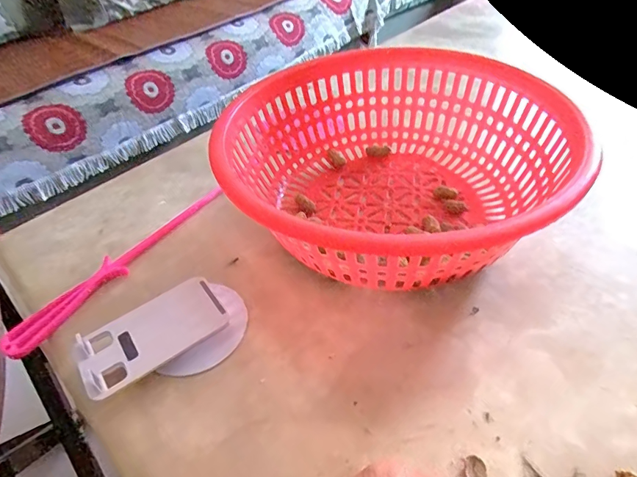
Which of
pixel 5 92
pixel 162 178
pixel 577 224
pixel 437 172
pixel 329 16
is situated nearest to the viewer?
pixel 577 224

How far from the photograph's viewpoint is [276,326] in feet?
1.26

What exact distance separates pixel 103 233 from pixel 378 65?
38.1 centimetres

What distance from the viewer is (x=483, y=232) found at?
277 millimetres

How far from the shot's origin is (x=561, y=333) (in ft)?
1.15

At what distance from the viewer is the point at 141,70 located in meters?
1.03

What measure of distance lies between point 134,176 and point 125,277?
0.641 ft

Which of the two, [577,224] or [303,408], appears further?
[577,224]

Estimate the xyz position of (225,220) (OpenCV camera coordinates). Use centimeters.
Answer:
(-10.6, -2.1, 48.1)

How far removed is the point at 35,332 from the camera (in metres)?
0.37

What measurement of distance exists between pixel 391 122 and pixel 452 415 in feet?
1.22

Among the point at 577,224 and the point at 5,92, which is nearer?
the point at 577,224

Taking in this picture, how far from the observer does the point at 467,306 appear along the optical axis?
37.7 centimetres

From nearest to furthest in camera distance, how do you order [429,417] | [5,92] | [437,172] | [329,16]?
1. [429,417]
2. [437,172]
3. [5,92]
4. [329,16]

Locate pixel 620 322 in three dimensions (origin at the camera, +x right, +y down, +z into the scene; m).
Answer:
(0.256, 0.071, 0.352)

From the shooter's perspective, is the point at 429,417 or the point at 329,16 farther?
the point at 329,16

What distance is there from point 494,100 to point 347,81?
177mm

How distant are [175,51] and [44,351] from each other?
1.00m

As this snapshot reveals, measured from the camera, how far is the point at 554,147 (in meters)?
0.40

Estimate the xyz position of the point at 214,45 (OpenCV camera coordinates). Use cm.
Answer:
(-29.4, -54.8, 117.9)

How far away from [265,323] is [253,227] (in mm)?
135

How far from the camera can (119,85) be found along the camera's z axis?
102.5 centimetres

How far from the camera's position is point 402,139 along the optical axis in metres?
0.55
